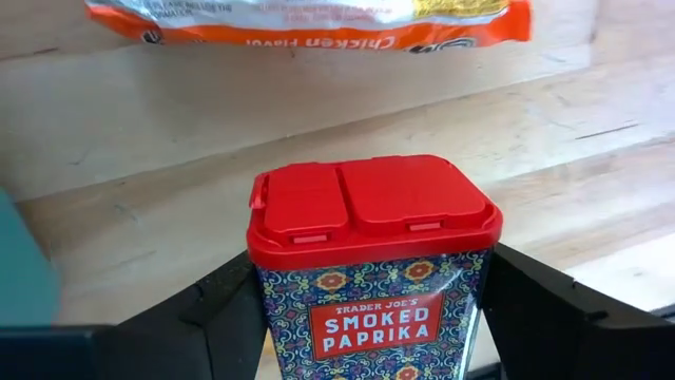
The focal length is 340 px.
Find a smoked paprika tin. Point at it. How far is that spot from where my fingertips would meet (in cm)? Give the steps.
Where the fingertips would meet: at (372, 252), depth ≈ 11.0 cm
Smoked paprika tin: at (375, 263), depth ≈ 8.1 cm
Ahead = object depth - fingertip depth = 8.1 - 11.0 = -2.9 cm
Right of the fingertips ≈ -0.2 cm
Down from the fingertips ≈ -0.2 cm
Straight-line distance = √(ahead² + right² + down²) = √((-2.9)² + (-0.2)² + (-0.2)²) = 2.9 cm
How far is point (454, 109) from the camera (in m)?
0.148
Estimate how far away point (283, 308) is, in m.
0.085
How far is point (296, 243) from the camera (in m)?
0.079
